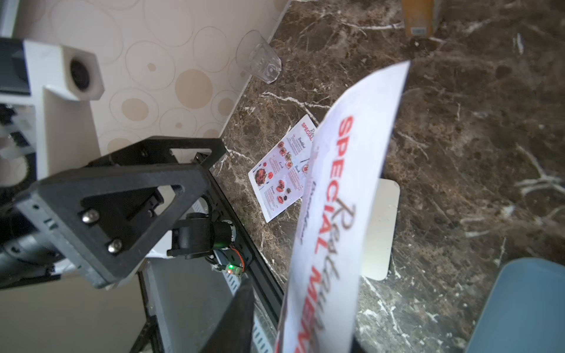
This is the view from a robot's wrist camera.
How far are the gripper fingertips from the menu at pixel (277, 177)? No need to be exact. 37 cm
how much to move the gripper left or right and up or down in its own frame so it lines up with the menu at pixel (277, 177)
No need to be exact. 1 cm left, 12 cm down
